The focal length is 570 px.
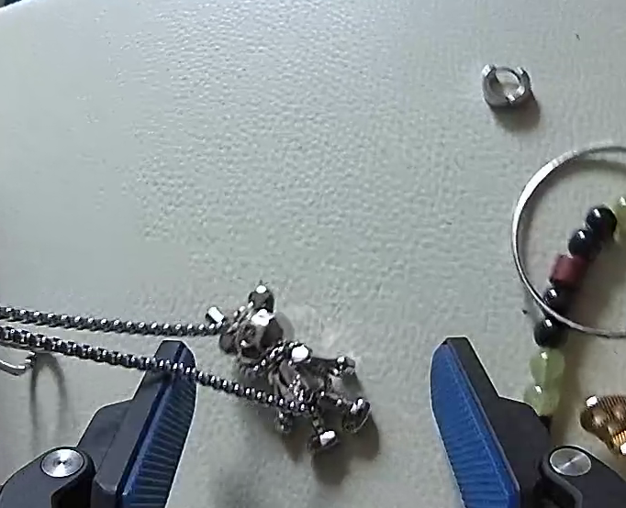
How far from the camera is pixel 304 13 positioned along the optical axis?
16.4 centimetres

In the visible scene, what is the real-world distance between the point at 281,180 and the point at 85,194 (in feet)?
0.21

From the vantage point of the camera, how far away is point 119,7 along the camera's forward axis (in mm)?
187

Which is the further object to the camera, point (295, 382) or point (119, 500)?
point (295, 382)

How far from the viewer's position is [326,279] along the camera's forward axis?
5.43 inches

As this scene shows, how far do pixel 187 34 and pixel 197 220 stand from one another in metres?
0.07

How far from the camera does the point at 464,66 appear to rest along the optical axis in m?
0.14

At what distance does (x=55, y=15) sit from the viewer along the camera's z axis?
196 mm

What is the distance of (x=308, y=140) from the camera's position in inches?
5.91

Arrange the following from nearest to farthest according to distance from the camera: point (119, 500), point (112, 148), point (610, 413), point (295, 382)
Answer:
point (119, 500) → point (610, 413) → point (295, 382) → point (112, 148)

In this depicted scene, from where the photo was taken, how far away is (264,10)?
0.552 feet

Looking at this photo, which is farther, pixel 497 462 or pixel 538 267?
pixel 538 267

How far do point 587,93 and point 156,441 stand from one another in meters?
0.13

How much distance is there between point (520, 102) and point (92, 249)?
0.13 meters

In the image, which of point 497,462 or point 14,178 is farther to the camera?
point 14,178

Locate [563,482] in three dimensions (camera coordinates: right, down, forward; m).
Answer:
(0.036, 0.034, 0.072)

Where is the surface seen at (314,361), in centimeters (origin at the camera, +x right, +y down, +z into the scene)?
(0.0, 2.5, 12.9)

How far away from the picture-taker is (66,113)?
0.579ft

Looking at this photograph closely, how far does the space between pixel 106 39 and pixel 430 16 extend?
0.371 feet

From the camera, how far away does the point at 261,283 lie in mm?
142

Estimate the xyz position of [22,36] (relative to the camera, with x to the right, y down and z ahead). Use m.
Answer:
(-0.120, -0.088, 0.198)

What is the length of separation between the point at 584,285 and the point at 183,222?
10.5 cm

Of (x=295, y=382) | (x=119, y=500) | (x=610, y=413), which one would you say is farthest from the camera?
(x=295, y=382)
